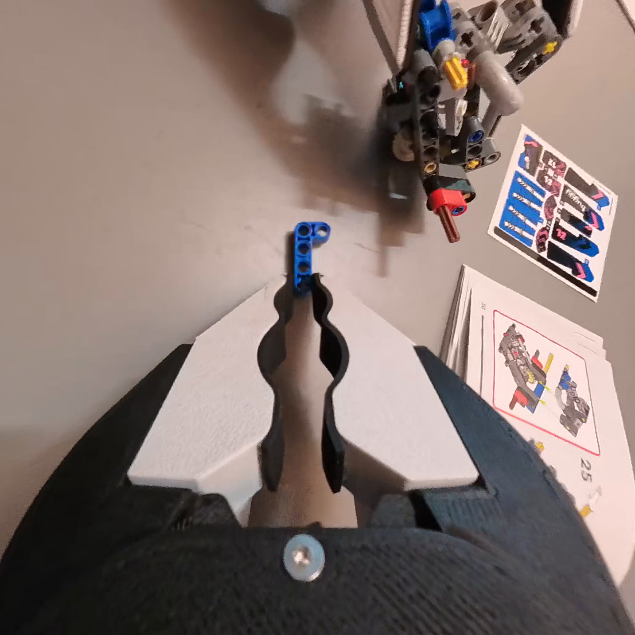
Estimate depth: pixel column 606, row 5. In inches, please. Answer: Seen from the camera, pixel column 606, row 5 lies at a depth of 10.3 in.
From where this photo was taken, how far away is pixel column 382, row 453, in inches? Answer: Along the camera's viewing axis, pixel column 382, row 453 is 2.7 in out.
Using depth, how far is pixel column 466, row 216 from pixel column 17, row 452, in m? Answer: Taking depth into account, pixel column 466, row 216 and pixel column 17, row 452 are 0.220 m apart.
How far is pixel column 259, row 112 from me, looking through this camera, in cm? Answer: Relative to the camera, pixel column 259, row 112 sits at a depth of 16.0 cm.
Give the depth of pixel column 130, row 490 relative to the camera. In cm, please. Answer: From the viewpoint of this photo, pixel column 130, row 490 is 6.1 cm away.
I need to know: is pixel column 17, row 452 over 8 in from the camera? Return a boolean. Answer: False
